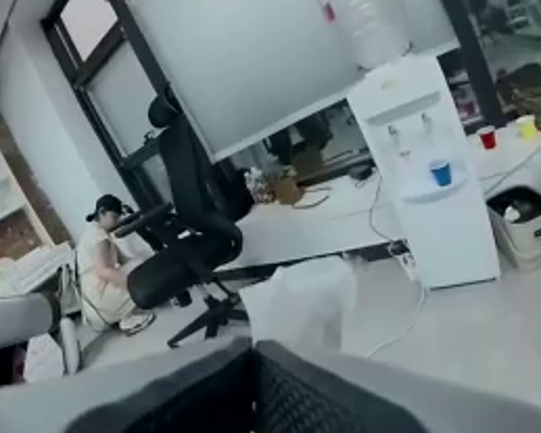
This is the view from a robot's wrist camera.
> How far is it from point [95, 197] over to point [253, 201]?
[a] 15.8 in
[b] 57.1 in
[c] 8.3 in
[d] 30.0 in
b
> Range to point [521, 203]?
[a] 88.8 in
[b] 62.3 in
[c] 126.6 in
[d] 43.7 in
d
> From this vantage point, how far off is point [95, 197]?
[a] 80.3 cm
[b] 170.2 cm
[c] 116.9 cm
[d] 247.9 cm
d
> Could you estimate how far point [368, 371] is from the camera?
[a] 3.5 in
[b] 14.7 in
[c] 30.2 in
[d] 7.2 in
a
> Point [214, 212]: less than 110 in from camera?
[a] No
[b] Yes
b
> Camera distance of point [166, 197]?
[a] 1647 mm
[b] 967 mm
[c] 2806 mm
c
